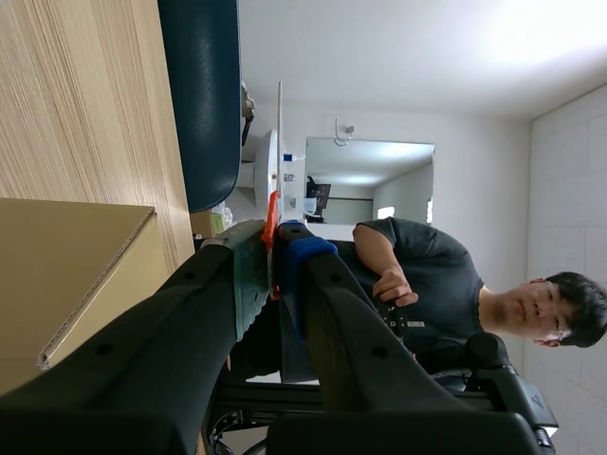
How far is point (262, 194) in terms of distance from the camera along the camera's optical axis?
2325 mm

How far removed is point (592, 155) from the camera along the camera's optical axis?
209.1 cm

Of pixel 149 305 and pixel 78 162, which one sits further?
pixel 78 162

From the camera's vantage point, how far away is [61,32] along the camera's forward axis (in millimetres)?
264

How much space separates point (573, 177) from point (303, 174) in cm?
169.8

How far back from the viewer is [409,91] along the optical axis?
7.741ft

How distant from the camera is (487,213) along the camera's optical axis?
2.666 m

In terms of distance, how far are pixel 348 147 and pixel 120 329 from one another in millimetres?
2746

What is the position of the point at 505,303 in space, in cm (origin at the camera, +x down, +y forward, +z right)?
(21.5, 101.0, 53.7)

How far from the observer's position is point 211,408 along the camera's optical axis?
2.625ft

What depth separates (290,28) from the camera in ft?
5.776

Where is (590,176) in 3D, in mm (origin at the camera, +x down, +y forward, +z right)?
(-279, 2099, 1613)

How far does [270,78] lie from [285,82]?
0.315 ft

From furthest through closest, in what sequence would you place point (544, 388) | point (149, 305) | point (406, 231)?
1. point (544, 388)
2. point (406, 231)
3. point (149, 305)

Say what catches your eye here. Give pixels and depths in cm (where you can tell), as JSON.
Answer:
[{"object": "cardboard box", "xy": [67, 275], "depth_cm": 14.9}, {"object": "person", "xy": [427, 275], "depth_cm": 103.5}, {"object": "paddle", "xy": [271, 220]}]

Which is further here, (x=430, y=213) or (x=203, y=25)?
(x=430, y=213)

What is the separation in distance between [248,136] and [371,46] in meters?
1.107

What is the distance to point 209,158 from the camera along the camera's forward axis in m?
0.571
